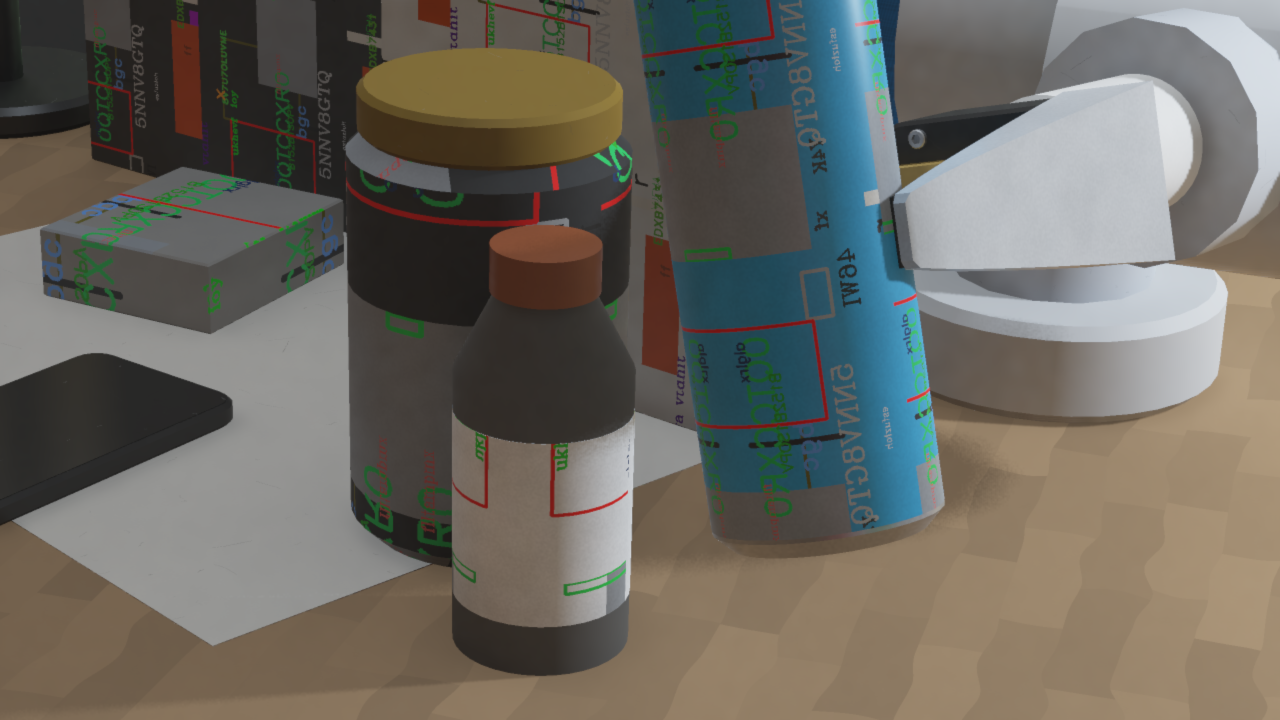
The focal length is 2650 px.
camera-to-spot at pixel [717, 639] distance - 74 cm
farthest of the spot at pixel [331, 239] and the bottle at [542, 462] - the spot at pixel [331, 239]
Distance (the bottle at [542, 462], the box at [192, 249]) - 29 cm
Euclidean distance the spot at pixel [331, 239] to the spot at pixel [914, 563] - 31 cm
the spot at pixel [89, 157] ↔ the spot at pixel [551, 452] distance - 50 cm
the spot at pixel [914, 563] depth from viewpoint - 79 cm
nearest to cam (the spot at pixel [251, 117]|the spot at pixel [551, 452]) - the spot at pixel [551, 452]
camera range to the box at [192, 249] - 95 cm
